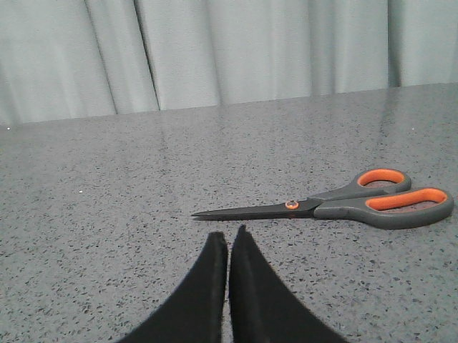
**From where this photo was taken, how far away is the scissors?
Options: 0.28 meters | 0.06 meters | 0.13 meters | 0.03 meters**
0.28 meters

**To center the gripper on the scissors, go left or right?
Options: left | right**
right

